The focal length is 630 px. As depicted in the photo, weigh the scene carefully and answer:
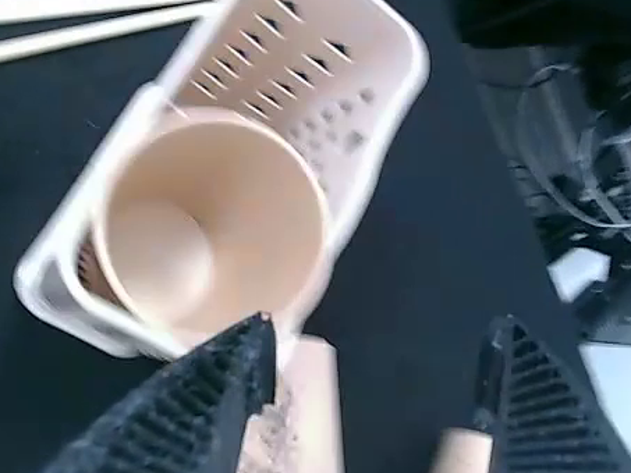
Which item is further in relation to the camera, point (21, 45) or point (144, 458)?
point (21, 45)

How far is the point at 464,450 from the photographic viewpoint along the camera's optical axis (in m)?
0.413

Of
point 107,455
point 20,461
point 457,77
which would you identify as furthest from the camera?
point 457,77

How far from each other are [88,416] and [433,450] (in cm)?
22.1

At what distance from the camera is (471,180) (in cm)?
46.3

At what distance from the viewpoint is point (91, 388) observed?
320 mm

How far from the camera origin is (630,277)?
5.069 ft

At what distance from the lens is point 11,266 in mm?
311

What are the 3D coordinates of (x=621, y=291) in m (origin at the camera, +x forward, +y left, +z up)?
(1.507, -0.730, -0.131)

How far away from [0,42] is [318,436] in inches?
10.81

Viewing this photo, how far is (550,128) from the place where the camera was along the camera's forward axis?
1703mm

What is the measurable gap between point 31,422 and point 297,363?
0.470ft

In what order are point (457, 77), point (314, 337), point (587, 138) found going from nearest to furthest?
point (314, 337)
point (457, 77)
point (587, 138)

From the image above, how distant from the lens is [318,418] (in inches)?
14.83

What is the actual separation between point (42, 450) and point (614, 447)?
28.5 centimetres

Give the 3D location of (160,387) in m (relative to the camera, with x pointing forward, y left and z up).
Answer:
(0.106, 0.026, -0.025)

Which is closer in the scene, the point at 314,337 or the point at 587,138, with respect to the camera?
the point at 314,337

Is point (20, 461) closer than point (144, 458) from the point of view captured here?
No

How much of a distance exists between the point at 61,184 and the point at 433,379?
0.856ft

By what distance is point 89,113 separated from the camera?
338 mm

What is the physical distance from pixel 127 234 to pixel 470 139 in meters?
0.263

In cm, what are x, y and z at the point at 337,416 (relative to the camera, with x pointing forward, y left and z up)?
(38.5, -1.4, -11.0)

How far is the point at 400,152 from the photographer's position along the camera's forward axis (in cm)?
43.5
